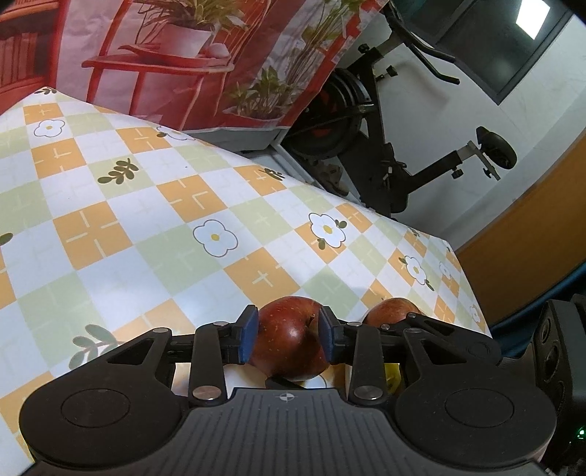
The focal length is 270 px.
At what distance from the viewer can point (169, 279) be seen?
7.73 inches

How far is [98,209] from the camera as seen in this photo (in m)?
0.192

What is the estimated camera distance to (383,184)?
1.148 metres

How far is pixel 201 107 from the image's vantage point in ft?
2.457

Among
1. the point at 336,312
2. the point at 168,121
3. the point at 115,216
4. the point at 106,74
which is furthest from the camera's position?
the point at 168,121

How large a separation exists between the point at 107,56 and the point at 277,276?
60.5 centimetres

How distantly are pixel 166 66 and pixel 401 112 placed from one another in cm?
115.5

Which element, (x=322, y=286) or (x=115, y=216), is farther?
(x=322, y=286)

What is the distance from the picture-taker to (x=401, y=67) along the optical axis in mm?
1114

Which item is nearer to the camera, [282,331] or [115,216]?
[282,331]

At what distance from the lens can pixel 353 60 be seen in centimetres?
104.9

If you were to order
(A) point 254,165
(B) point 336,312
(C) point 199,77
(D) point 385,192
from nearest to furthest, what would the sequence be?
(B) point 336,312, (A) point 254,165, (C) point 199,77, (D) point 385,192

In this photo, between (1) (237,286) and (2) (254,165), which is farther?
(2) (254,165)

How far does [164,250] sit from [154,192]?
67 millimetres

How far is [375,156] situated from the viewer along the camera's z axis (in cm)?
115.5

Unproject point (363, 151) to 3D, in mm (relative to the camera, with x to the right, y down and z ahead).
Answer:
(358, -454, 1191)

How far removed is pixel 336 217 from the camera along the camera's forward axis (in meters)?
0.373

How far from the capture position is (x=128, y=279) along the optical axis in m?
0.177

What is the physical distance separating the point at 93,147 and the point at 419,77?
1453 mm

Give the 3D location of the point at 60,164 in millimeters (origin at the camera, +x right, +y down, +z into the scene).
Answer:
(-221, -82, 189)

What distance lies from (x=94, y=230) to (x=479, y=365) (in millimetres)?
248

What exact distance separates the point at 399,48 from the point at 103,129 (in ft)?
4.838

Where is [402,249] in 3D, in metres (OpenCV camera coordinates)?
(0.190, 0.003, 0.423)
